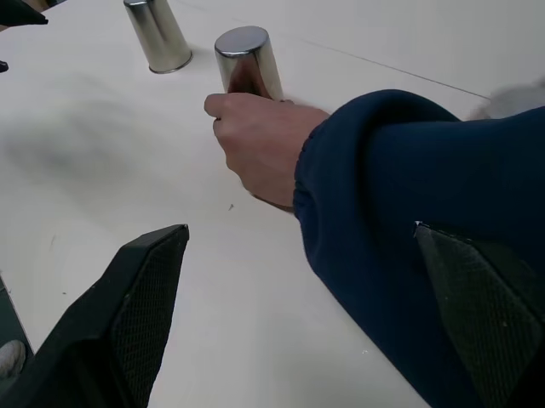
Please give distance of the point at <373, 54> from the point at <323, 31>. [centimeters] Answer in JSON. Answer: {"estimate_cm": 8.5}
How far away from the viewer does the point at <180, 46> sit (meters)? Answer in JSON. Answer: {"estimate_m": 0.420}
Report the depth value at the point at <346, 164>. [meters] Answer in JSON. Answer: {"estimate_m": 0.136}
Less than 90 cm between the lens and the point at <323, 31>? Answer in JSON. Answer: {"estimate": true}
